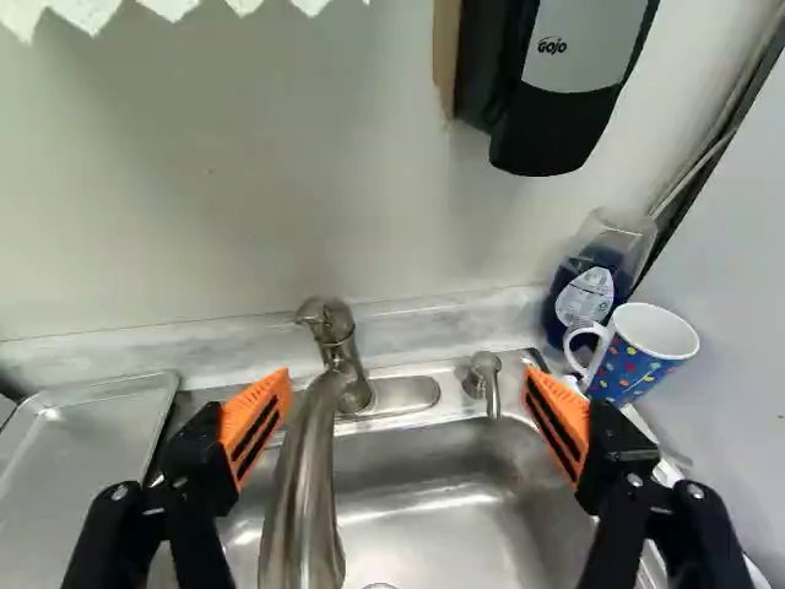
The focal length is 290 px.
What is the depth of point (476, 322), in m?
0.47
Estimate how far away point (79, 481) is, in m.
0.35
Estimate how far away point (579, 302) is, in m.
0.40
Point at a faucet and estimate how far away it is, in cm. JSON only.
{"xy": [301, 555], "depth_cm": 16.1}
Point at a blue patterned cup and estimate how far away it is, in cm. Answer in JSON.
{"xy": [647, 340], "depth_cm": 33.7}
